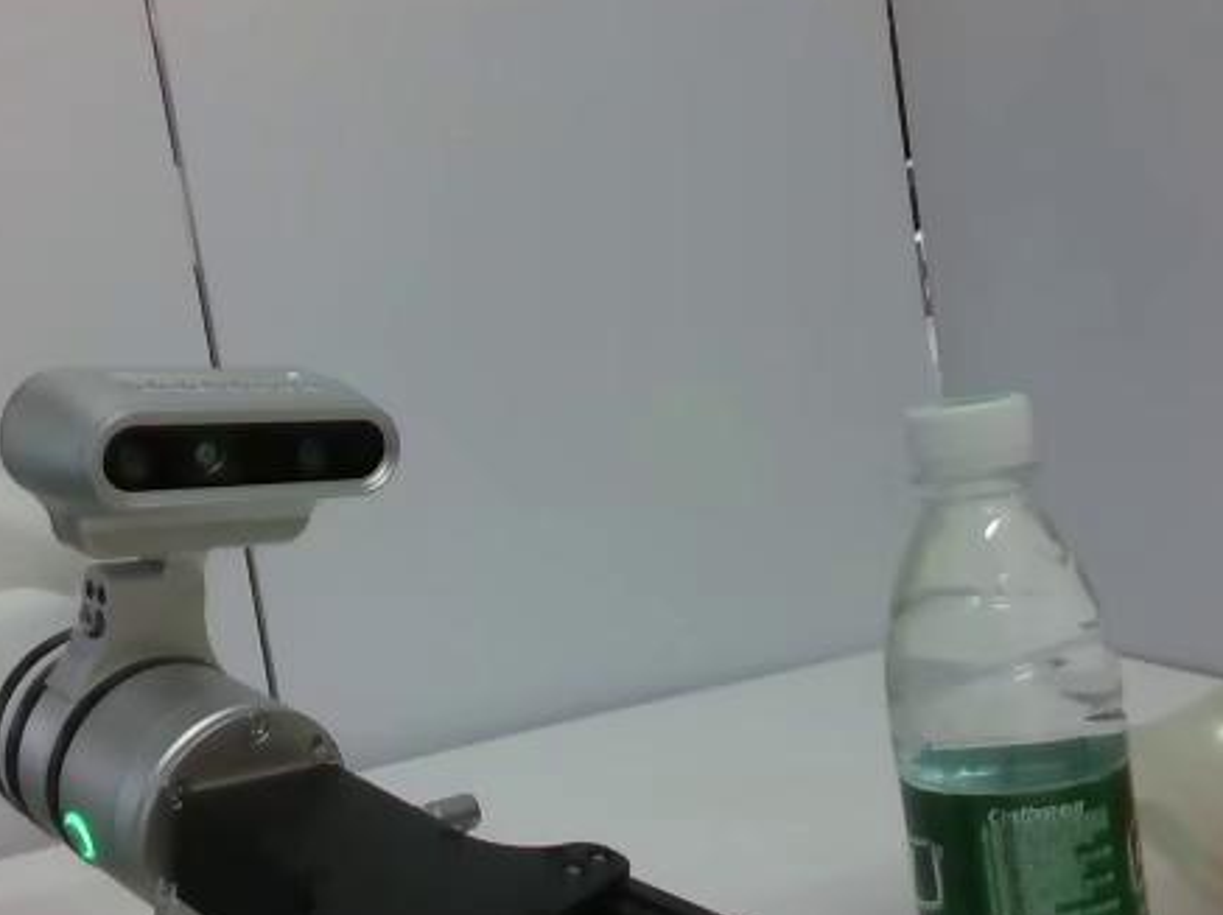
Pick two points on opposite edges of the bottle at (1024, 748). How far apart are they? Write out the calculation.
Real span ≈ 5.8 cm
Opposite edges: (896, 764), (1126, 737)
Span in pixels = √((1126 − 896)² + (764 − 737)²) = 232 px
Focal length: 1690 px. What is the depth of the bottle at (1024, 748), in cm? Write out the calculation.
Depth = focal length × real span ÷ span in pixels = 1690 × 5.8 ÷ 232 = 42.2 cm
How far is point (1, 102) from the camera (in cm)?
78.7
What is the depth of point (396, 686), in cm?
87.3
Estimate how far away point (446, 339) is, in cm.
86.7
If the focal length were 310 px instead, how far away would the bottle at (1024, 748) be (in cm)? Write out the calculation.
Depth = focal length × real span ÷ span in pixels = 310 × 5.8 ÷ 232 = 7.8 cm
